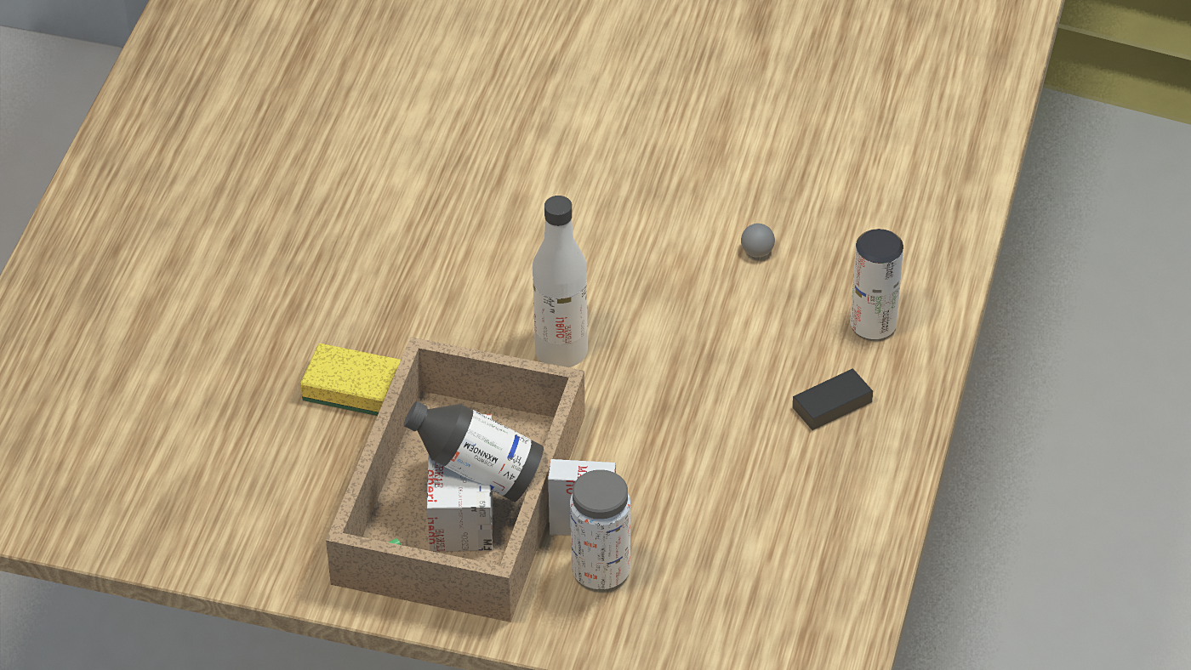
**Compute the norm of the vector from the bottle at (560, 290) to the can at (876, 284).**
0.36 meters.

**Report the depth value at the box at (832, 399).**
3.62 meters.

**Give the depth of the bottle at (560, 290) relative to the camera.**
3.59 meters.

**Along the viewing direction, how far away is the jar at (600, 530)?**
3.38 meters.

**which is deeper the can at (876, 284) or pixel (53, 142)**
Pixel (53, 142).

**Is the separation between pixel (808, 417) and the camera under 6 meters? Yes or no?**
Yes.

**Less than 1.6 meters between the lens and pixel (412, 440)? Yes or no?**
No.

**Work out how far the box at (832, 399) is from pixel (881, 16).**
0.67 meters.

